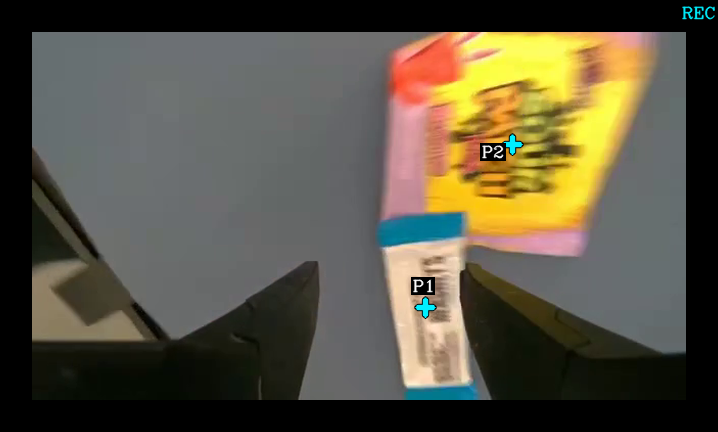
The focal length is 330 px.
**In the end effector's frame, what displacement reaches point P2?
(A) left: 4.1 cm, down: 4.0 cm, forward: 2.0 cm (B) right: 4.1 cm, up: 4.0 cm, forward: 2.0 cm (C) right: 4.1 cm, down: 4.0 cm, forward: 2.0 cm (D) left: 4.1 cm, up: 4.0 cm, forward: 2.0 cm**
B

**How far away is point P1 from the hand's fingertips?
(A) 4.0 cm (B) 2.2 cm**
A

